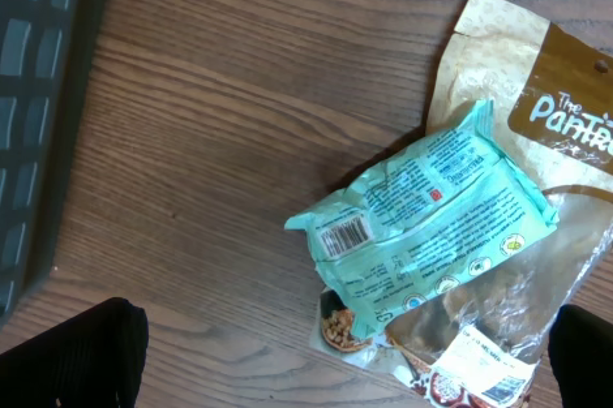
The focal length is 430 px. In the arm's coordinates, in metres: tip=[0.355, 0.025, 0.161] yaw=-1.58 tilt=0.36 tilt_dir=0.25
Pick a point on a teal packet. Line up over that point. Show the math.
Teal packet: pixel (444, 210)
Spot straight below the gripper: (365, 210)
Offset right in the image ~ 0.040 m
Offset up in the image ~ 0.002 m
Image right, in the arm's axes = (cos(yaw), sin(yaw)) = (cos(-1.58), sin(-1.58)) = (-0.009, -1.000)
Image up, in the arm's axes = (-sin(yaw), cos(yaw)) = (1.000, -0.009)
Move = offset right * image right + offset up * image up = 0.040 * (-0.009, -1.000) + 0.002 * (1.000, -0.009) = (0.002, -0.040) m
Target = tip + move = (0.355, 0.025) + (0.002, -0.040) = (0.357, -0.015) m
Length of the move = sqrt(0.002**2 + (-0.040)**2) = 0.040 m
Lined up to begin with (within 0.02 m)? 0.040 >= 0.02, so no
